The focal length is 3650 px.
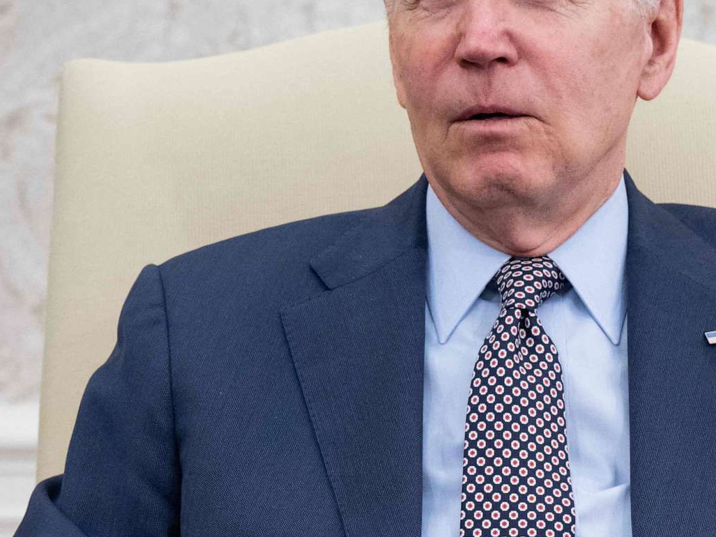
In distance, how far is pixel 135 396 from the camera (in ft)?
10.7

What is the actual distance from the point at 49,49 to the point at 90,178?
150 cm

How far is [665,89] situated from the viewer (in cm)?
388

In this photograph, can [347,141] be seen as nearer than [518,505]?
No

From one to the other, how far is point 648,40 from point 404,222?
0.29 m

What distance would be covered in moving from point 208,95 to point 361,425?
76cm

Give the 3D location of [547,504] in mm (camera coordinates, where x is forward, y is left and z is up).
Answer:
(3098, -161, -200)

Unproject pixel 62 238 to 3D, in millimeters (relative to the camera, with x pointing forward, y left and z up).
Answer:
(3784, 306, 31)

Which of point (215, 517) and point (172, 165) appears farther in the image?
point (172, 165)

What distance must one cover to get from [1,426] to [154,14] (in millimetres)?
632

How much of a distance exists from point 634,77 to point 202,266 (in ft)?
1.45

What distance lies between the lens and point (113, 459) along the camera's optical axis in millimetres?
3210

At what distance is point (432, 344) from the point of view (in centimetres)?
332

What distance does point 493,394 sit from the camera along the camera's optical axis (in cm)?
318

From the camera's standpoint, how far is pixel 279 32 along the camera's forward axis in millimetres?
5326

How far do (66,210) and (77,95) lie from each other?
0.13 meters

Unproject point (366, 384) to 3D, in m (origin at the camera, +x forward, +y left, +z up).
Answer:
(3.21, -0.01, -0.10)

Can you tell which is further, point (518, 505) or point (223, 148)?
point (223, 148)

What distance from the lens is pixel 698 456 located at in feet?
10.2

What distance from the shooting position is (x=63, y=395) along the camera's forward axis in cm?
370

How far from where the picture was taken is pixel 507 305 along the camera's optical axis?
3288mm
